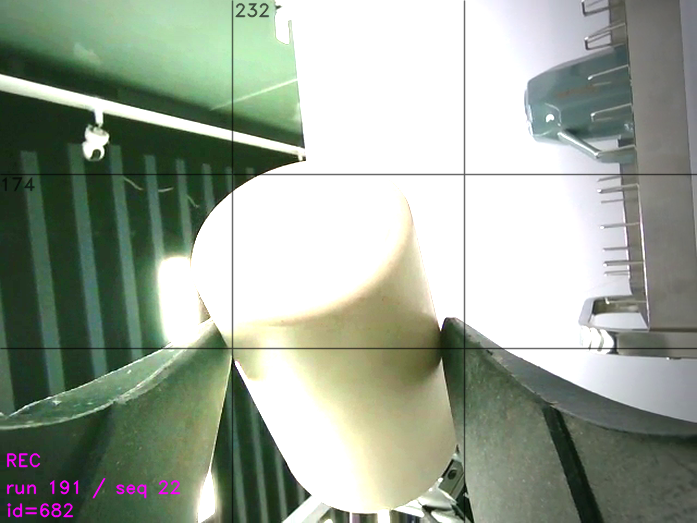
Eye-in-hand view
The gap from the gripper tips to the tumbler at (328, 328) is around 42 millimetres.
